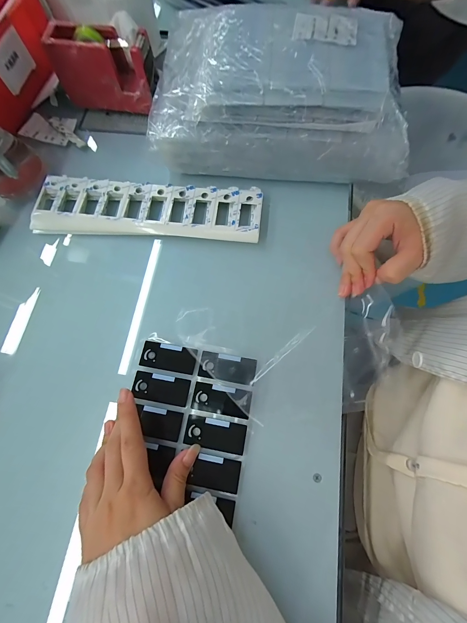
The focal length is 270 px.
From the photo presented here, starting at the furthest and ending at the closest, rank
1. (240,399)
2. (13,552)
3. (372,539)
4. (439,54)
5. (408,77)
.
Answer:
1. (408,77)
2. (439,54)
3. (13,552)
4. (372,539)
5. (240,399)

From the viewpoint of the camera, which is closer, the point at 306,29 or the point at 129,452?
the point at 129,452

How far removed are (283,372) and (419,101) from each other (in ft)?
2.765

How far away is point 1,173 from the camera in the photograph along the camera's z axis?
1.136 ft

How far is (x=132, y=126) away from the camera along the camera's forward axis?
15.75 inches

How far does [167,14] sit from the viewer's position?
0.511m

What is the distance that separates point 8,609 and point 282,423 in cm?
43.6

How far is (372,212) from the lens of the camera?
26.4 centimetres

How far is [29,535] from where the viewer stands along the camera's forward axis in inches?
16.99

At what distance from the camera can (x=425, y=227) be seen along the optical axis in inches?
9.61

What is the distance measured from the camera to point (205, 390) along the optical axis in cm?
27.9

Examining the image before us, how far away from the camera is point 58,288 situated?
1.882ft

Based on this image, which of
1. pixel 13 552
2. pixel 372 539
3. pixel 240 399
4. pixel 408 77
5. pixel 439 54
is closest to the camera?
pixel 240 399

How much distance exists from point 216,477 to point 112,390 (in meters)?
0.575

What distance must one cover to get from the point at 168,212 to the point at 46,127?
25.4cm

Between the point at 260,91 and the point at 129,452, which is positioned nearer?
the point at 129,452

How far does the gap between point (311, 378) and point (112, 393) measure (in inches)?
24.84

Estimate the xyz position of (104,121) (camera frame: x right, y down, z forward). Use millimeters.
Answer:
(-197, -290, 409)

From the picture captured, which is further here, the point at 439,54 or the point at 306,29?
the point at 439,54

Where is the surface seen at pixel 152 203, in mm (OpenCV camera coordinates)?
(-107, -143, 356)

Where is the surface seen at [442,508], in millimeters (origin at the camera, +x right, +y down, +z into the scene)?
(167, 157, 214)

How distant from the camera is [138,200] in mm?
353

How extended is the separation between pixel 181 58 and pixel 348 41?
192 mm
